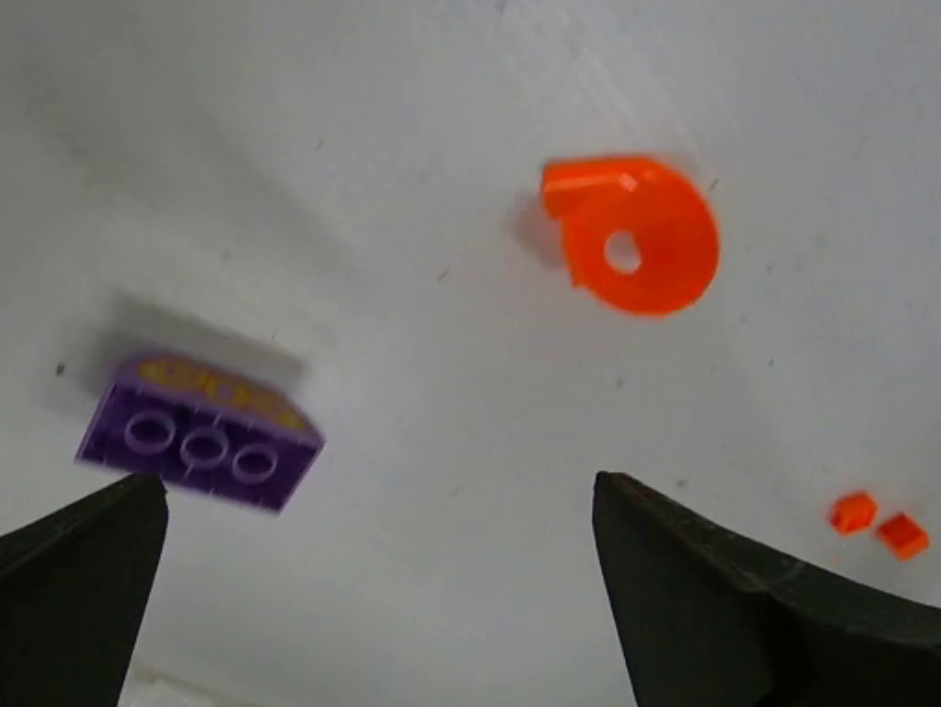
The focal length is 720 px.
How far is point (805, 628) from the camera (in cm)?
7.2
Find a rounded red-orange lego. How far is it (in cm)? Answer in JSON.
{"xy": [631, 231], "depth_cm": 21.7}
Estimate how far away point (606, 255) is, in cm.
22.4
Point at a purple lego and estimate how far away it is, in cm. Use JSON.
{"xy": [200, 434], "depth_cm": 20.6}
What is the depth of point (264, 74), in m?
0.174
